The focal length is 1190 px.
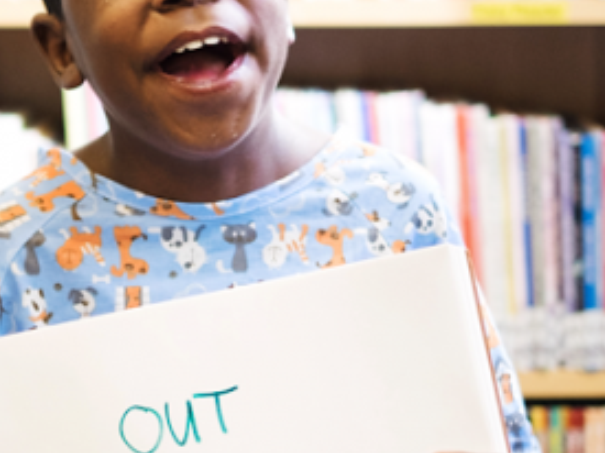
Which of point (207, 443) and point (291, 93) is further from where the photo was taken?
point (291, 93)

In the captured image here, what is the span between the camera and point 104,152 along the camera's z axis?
1129 millimetres

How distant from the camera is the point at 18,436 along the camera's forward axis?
2.80ft

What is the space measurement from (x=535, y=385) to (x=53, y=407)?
3.05ft

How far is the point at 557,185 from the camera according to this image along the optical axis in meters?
1.65

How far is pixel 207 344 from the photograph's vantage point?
0.86 m

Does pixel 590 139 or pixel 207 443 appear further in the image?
pixel 590 139

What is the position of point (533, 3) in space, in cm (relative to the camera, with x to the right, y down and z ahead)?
(30, -30, 160)

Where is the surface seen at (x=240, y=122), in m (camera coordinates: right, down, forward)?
(-0.05, -0.09, 0.99)

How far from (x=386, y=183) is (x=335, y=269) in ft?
0.86

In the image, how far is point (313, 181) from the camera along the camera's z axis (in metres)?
1.11

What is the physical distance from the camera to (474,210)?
1644mm

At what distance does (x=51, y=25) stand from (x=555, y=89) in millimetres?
1074

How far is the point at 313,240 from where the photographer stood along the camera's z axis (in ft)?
3.54

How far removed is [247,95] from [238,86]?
0.04 ft

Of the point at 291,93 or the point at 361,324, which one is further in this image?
the point at 291,93

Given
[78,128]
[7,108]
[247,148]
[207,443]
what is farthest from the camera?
[7,108]

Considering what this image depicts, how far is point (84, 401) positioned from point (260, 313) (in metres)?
0.14

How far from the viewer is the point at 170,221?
107 centimetres

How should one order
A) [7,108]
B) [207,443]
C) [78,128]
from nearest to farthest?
[207,443] < [78,128] < [7,108]

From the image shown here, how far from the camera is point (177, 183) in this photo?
1082mm

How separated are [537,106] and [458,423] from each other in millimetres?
1179

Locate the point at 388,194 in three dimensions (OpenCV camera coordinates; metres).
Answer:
(0.08, -0.03, 1.12)
